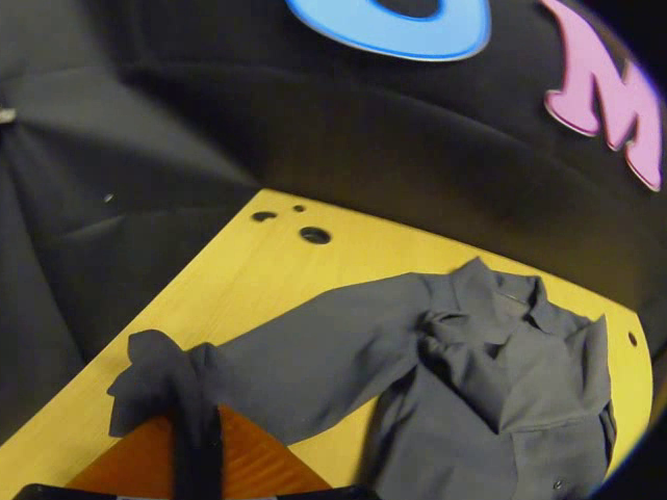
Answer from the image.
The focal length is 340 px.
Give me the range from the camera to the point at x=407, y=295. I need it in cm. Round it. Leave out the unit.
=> 46
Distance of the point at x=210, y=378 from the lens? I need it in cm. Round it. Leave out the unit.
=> 27
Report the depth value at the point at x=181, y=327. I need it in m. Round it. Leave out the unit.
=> 0.33
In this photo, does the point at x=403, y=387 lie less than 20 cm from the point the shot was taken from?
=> no
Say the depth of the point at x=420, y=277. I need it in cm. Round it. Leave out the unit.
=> 51
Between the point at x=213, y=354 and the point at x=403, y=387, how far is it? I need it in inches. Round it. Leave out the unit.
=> 8
